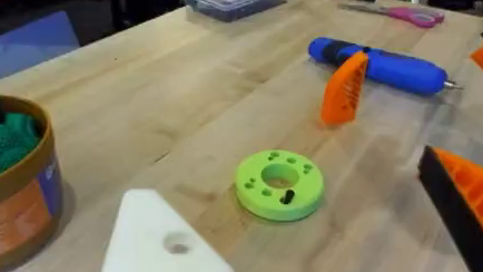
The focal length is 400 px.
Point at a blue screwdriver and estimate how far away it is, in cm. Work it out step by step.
Pixel: (414, 75)
Endpoints: (308, 49), (460, 87)
Size in pixels = sqrt((460 - 308)^2 + (87 - 49)^2) = 157 px
Physical size: about 23.1 cm
Distance = focal length * physical size / size in pixels = 400 * 23.1 / 157 = 58.9 cm
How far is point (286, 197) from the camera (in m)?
0.38
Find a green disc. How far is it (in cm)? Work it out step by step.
Pixel: (277, 176)
Endpoints: (236, 186), (323, 186)
Size in pixels = 323 - 236 = 87 px
Physical size: about 8.5 cm
Distance = focal length * physical size / size in pixels = 400 * 8.5 / 87 = 39.1 cm
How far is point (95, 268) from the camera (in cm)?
34.0
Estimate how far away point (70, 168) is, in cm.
44.0
